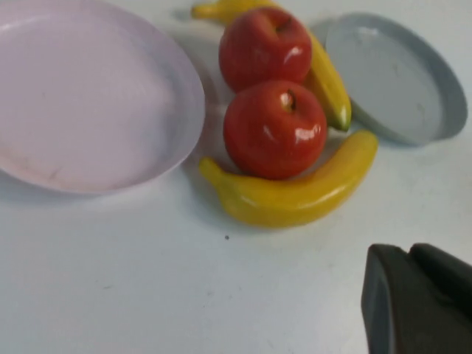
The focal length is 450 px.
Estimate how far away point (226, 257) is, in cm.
33.1
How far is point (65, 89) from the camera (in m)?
0.344
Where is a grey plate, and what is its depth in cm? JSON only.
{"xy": [405, 91], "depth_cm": 51.8}
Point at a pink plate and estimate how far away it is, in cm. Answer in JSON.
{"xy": [102, 99], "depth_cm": 35.3}
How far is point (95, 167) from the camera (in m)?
0.323
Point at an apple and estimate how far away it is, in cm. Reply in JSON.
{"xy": [264, 44], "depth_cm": 36.1}
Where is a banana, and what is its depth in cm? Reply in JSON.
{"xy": [259, 202], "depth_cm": 32.4}
